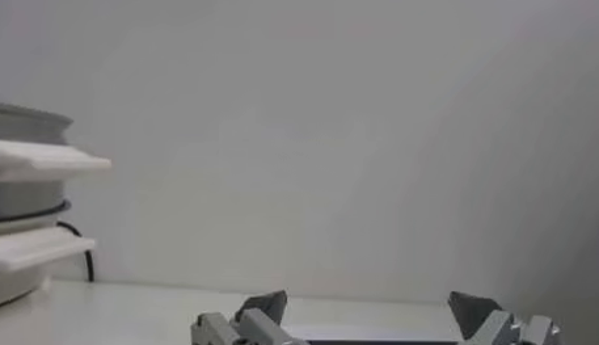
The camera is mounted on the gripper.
Q1. Quick one: depth of the point at x=375, y=265? Measure in millimeters. Answer in a sentence.
A1. Along the camera's viewing axis, the point at x=375, y=265 is 637 millimeters out.

Q2. how far is the point at x=375, y=265 from the point at x=506, y=200 in real life
Measure in millimeters. Answer in a sentence.
A2. Measured point to point, the point at x=506, y=200 and the point at x=375, y=265 are 225 millimeters apart.

Q3. Would you say the point at x=30, y=270 is behind the point at x=387, y=299, depth-wise, from the camera's view?
A3. No

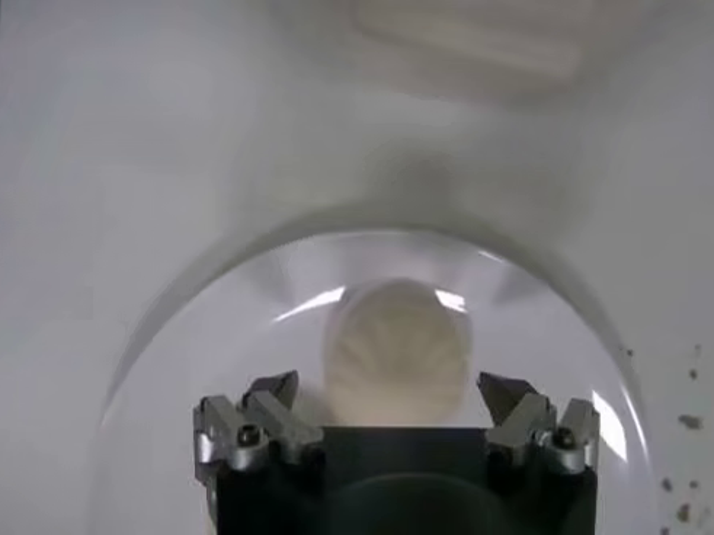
Q4. Quick one: depth of the point at x=640, y=375? Measure in millimeters. Answer in a sentence.
A4. Along the camera's viewing axis, the point at x=640, y=375 is 287 millimeters out.

Q5. how far is the point at x=170, y=25 from the point at x=55, y=394 in real life
Measure in millimeters. Answer in a sentence.
A5. Measured point to point, the point at x=55, y=394 and the point at x=170, y=25 are 228 millimeters apart.

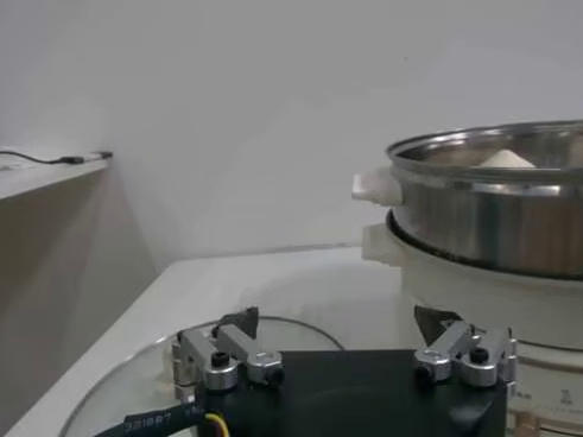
Q6. Quick one: depth of the point at x=70, y=417? Measure in millimeters. Answer in a sentence.
A6. Along the camera's viewing axis, the point at x=70, y=417 is 397 millimeters out.

Q7. how far is the point at x=394, y=81 from the point at x=70, y=417 in real life
Measure in millimeters. Answer in a sentence.
A7. Measured point to point, the point at x=70, y=417 and the point at x=394, y=81 are 631 millimeters apart.

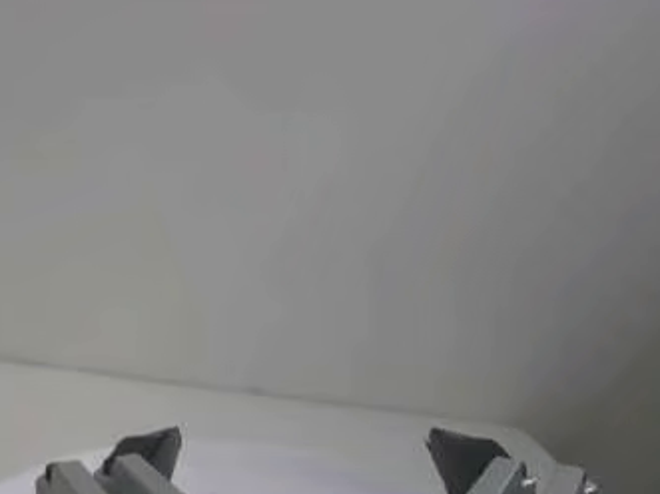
Q8. Quick one: depth of the point at x=176, y=301? Measure in millimeters. Answer in a sentence.
A8. Along the camera's viewing axis, the point at x=176, y=301 is 610 millimeters out.

Q9. how far is the point at x=56, y=411 from the point at x=567, y=477 in real life
Measure in millimeters. Answer in a sentence.
A9. Measured point to point, the point at x=567, y=477 and the point at x=56, y=411 are 447 millimeters apart.

